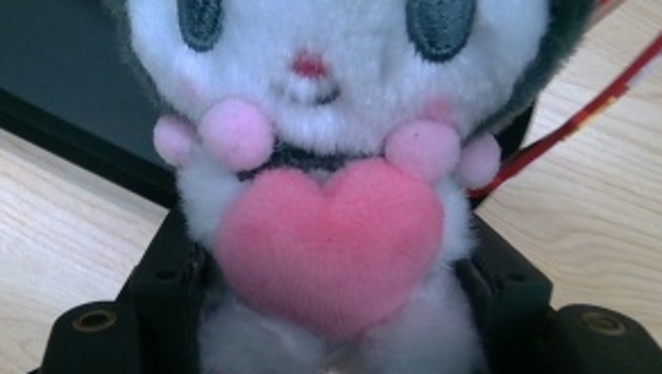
The straight-line distance between the surface at x=41, y=291 and the surface at x=610, y=32 is 27.9 centimetres.
distance from the surface at x=581, y=62 to the surface at x=595, y=64 is roughly 0.6 centimetres
The estimated depth of the surface at x=128, y=100 from the camera is 20.9 centimetres.
The distance between the lens and the surface at x=41, y=291 is 20.8 centimetres.
The range from the camera to the surface at x=622, y=105 is 23.6 centimetres.
